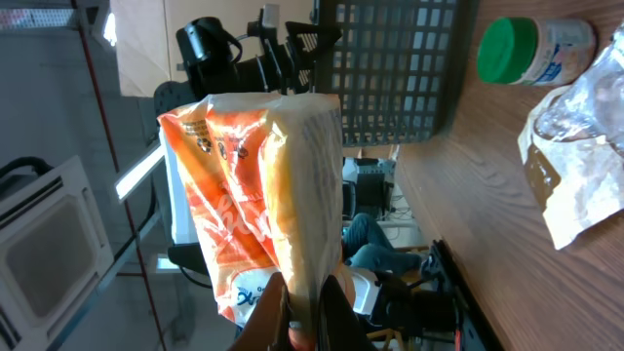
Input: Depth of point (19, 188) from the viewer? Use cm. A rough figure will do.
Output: 227
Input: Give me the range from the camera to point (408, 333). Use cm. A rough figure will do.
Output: 51
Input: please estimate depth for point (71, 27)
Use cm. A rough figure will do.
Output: 280
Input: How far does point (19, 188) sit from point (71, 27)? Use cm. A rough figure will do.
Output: 151
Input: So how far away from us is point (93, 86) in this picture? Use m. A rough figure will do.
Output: 3.01
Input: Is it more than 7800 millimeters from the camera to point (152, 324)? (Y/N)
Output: N
